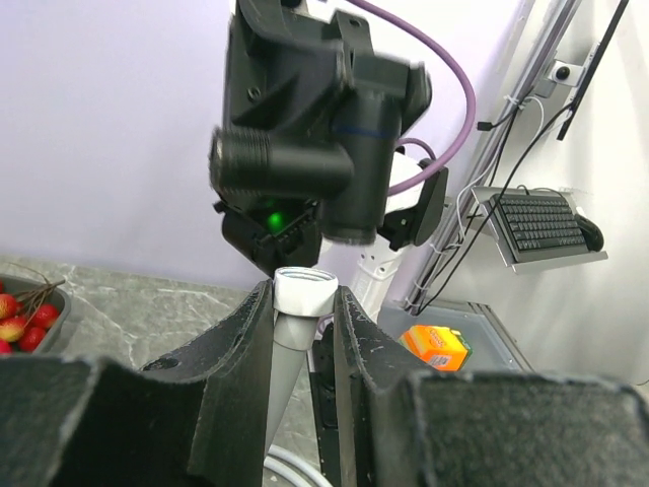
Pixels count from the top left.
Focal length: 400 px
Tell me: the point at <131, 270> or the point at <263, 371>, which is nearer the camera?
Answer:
point at <263, 371>
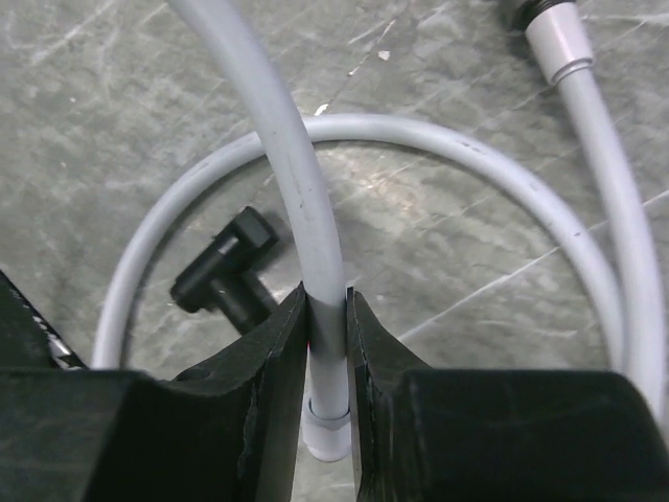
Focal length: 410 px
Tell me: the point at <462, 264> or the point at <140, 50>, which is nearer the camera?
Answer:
point at <462, 264>
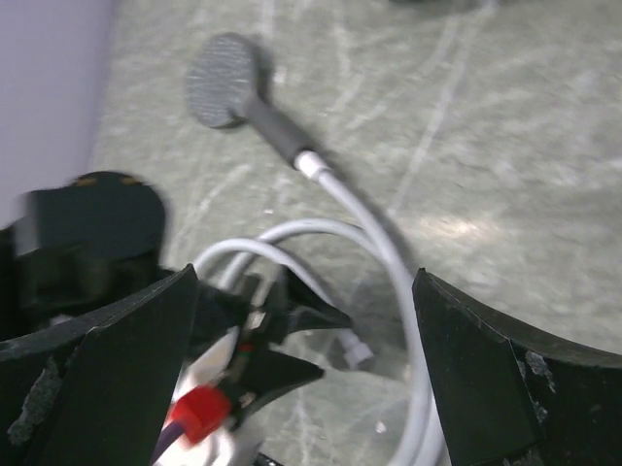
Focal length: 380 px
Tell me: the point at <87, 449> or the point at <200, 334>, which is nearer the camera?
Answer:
point at <87, 449>
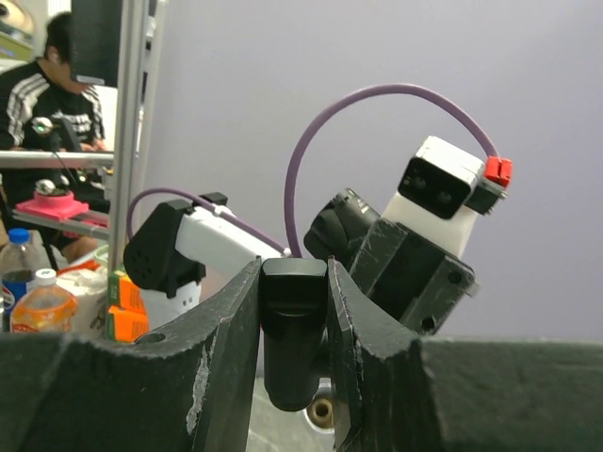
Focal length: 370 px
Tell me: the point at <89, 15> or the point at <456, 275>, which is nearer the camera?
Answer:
point at <456, 275>
